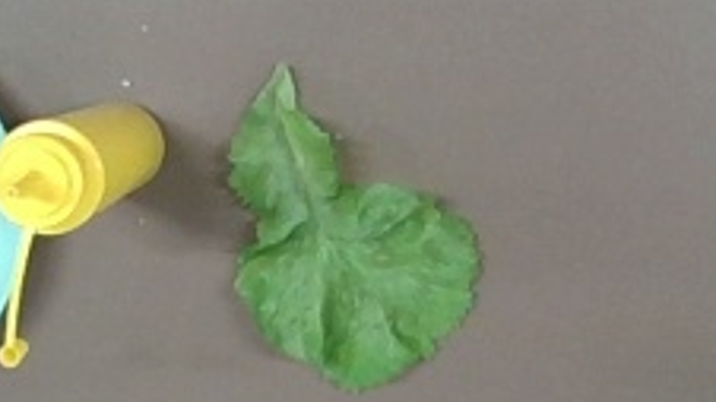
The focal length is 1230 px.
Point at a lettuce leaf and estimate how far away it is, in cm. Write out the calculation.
Position in the image: (359, 276)
Edge pixels: (232, 166), (439, 343)
Apparent span = √((439 - 232)² + (343 - 166)²) = 272 px
Physical span ≈ 14.3 cm
Depth = focal length × physical span / apparent span = 1230 × 14.3 / 272 = 64.7 cm
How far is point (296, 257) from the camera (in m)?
0.64
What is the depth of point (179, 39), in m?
0.64
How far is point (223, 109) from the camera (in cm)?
64.1
